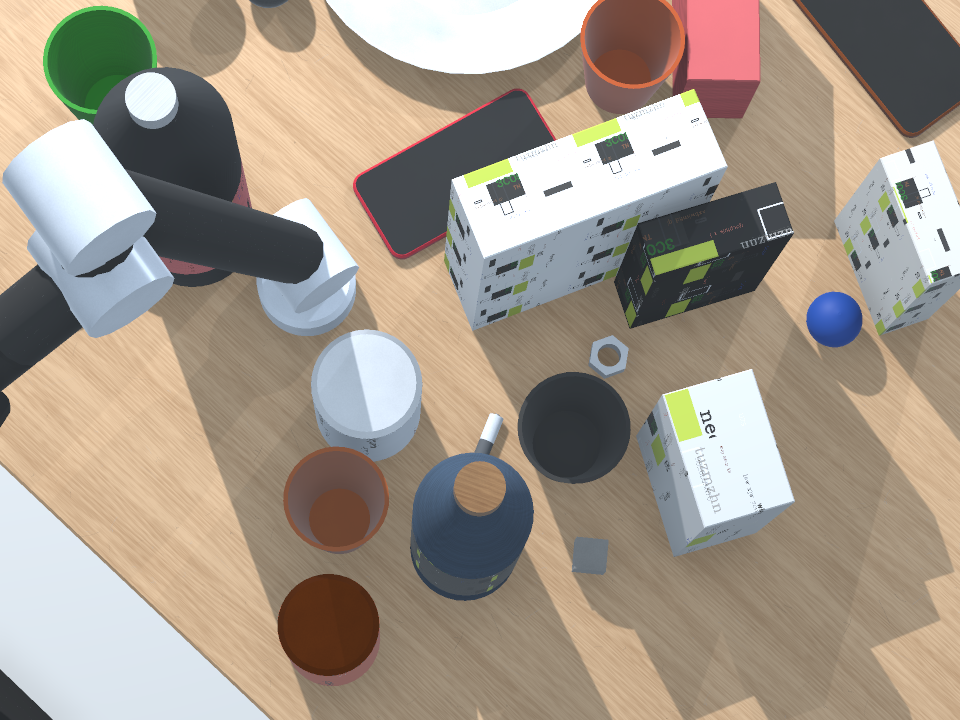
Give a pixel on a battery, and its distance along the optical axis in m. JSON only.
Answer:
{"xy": [489, 434], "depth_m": 1.665}

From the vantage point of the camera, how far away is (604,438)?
5.448 feet

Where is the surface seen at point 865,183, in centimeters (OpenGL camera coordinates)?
(26.2, 12.0, -160.5)

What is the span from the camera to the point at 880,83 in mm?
1728

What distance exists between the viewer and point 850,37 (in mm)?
1734

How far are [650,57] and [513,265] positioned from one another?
0.267m

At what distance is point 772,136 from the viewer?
1.726 metres

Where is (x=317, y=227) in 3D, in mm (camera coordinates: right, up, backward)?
(-108, 88, -1573)

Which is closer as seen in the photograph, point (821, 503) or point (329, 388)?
point (329, 388)

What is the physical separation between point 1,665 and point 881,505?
110.2cm

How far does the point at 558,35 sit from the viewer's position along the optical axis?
1.712m

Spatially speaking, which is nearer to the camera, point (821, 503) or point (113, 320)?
point (113, 320)

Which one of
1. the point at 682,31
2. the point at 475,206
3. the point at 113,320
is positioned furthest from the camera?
the point at 682,31

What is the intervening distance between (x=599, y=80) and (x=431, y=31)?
15.0 cm

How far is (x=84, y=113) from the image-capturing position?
1600mm

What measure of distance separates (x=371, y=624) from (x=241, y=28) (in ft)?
1.547

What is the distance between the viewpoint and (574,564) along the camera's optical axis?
5.372ft

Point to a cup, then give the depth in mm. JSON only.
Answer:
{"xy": [629, 51], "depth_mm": 1730}

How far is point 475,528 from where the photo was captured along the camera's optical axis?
142.4cm
